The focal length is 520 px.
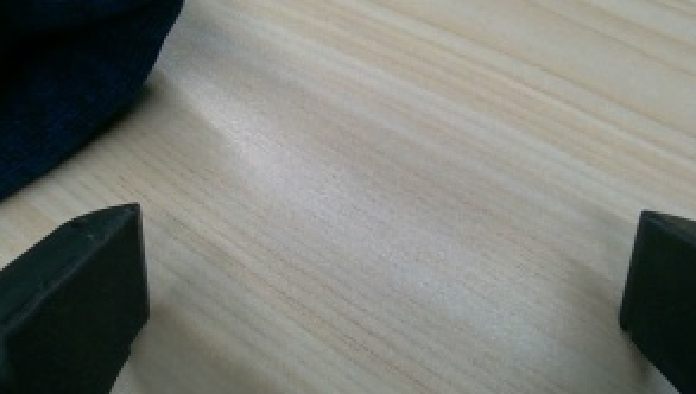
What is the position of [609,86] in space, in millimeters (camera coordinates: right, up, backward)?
(63, 27, -126)

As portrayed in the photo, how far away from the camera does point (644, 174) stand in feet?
0.380

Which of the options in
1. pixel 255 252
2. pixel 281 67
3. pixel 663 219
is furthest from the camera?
pixel 281 67

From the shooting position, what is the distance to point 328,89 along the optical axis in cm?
12.4

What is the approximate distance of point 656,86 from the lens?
0.416 feet

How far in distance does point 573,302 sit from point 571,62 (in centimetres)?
6.1

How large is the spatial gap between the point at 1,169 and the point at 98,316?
2.61 inches

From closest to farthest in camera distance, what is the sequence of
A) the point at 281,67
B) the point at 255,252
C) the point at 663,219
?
1. the point at 663,219
2. the point at 255,252
3. the point at 281,67

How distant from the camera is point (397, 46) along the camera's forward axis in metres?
0.131

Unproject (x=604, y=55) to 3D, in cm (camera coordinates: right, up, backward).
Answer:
(6.5, 3.6, -13.1)

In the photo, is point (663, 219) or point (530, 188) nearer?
point (663, 219)

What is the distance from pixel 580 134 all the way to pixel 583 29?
0.033 m

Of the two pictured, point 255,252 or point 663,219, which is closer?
point 663,219

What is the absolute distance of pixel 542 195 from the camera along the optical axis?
0.113m

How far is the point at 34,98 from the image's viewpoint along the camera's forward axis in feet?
0.371

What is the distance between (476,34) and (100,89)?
0.093 m

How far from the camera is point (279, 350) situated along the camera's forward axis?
97 mm

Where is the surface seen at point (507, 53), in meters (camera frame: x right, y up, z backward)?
(0.040, 0.036, -0.131)

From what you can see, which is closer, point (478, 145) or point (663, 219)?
point (663, 219)

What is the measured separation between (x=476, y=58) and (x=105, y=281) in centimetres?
10.1

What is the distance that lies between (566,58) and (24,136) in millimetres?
130

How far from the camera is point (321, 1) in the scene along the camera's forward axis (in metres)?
0.137

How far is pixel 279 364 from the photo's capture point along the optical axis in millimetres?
95
